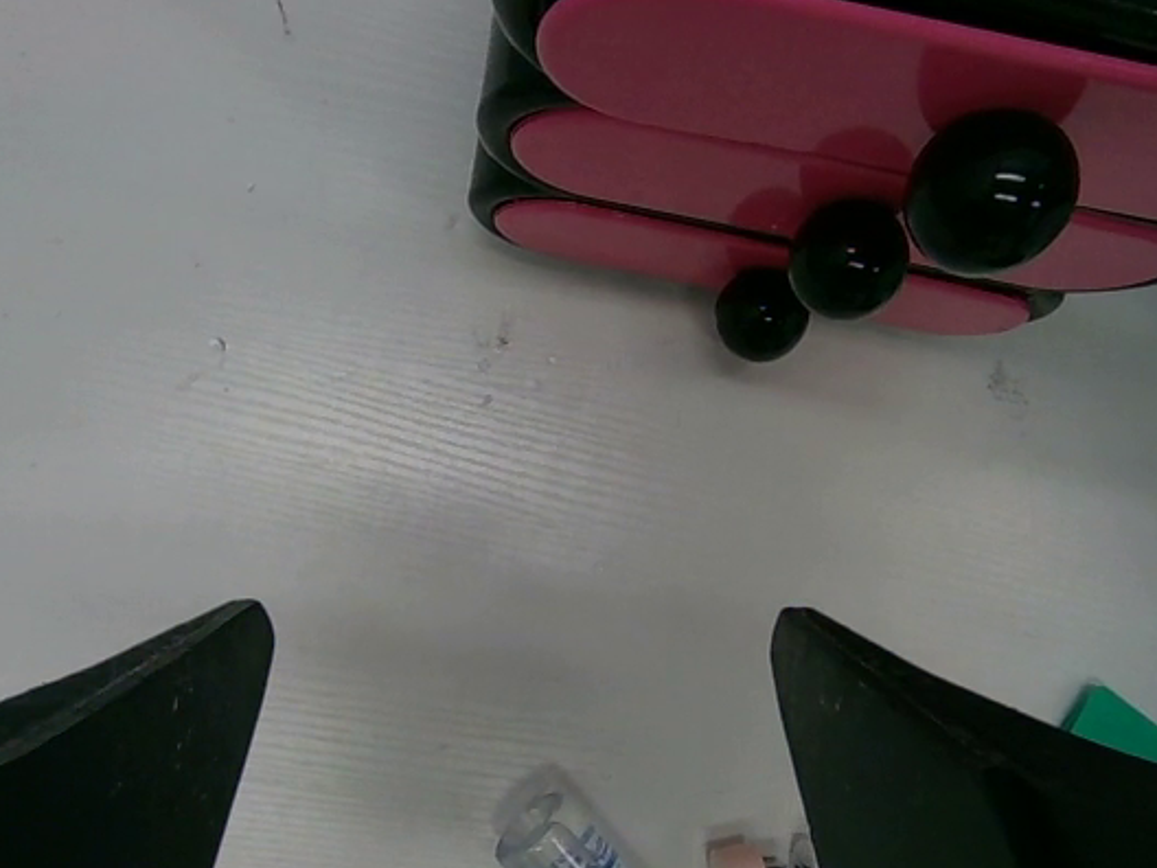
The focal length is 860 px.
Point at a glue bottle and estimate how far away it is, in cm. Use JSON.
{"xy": [557, 849], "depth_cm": 28.4}
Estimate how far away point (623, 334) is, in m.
0.31
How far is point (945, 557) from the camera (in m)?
0.33
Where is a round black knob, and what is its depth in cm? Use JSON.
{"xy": [995, 180], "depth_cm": 15.5}
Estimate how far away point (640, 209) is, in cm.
24.3
